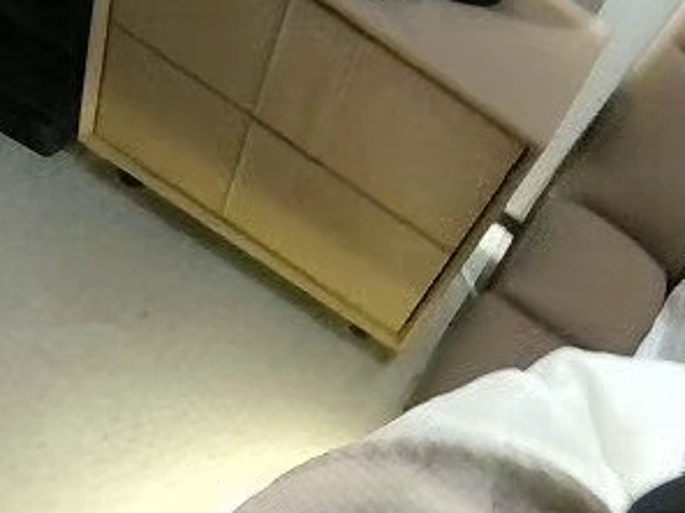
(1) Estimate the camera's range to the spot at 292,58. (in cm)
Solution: About 69.2 cm.
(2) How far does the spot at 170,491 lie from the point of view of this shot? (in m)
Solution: About 0.623 m.
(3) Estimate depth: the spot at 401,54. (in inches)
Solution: About 25.4 in.
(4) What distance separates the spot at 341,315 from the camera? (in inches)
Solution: About 31.4 in.
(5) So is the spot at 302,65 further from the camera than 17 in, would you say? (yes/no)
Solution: Yes.
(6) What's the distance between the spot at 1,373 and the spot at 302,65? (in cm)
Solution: About 39.2 cm.
